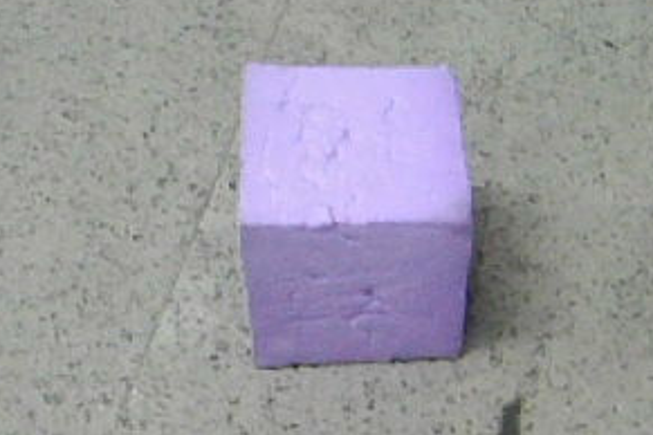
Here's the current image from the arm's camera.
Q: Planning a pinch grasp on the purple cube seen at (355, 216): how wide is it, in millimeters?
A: about 56 mm
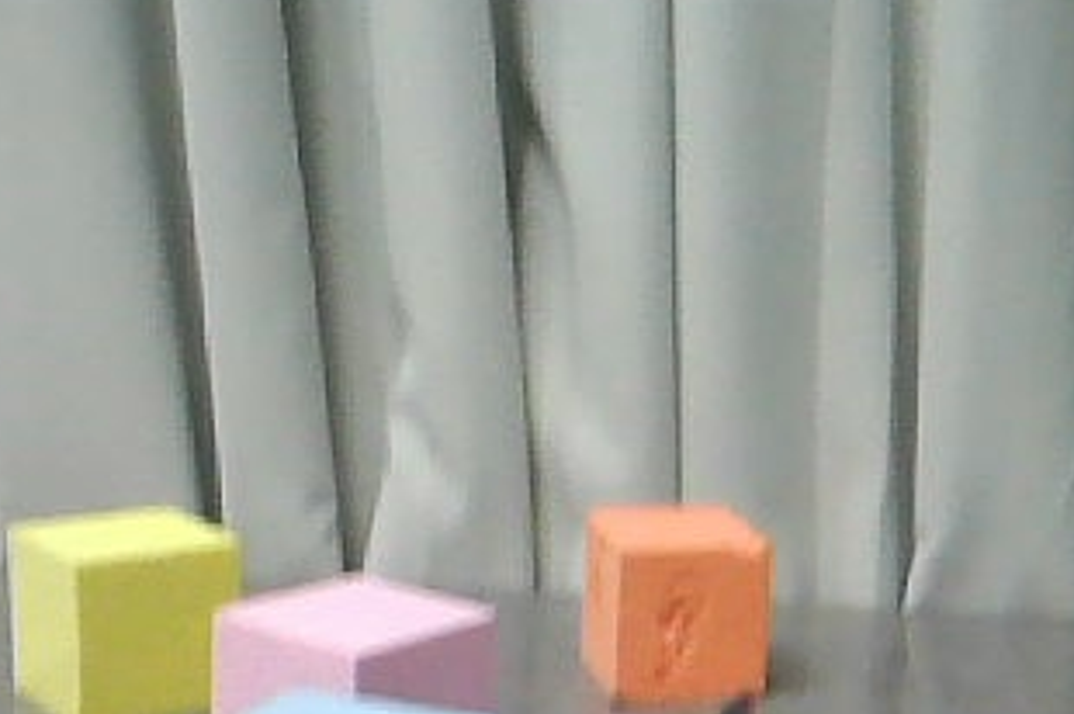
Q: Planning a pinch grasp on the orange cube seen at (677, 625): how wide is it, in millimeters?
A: about 72 mm
